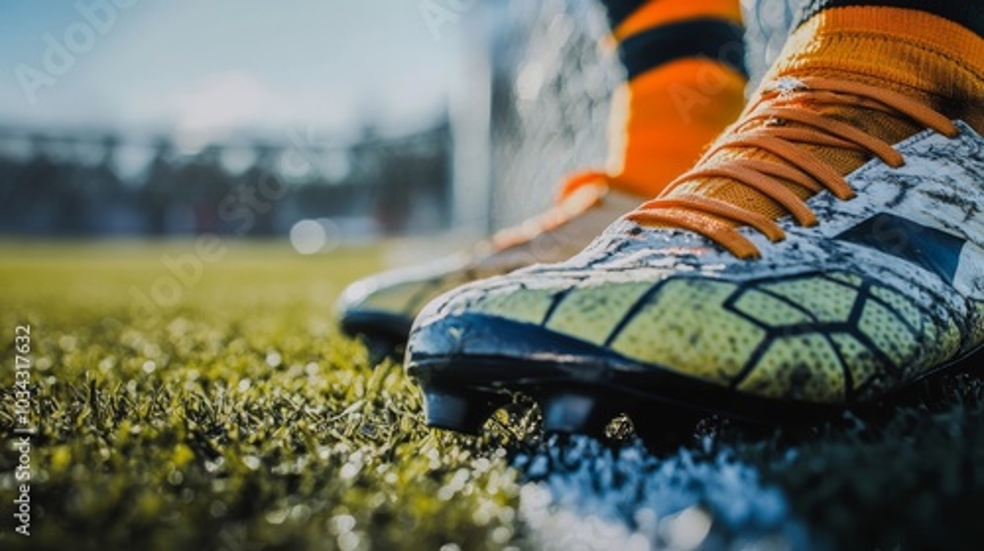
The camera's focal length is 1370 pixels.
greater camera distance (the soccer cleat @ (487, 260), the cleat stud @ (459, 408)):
the soccer cleat
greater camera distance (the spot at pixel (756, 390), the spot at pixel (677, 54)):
the spot at pixel (677, 54)
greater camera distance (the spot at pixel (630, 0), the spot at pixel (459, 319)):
the spot at pixel (630, 0)
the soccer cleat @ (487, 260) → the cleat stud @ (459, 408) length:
29.2 cm
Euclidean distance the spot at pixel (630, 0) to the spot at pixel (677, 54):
4.1 cm
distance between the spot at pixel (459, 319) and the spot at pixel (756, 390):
10.7 cm
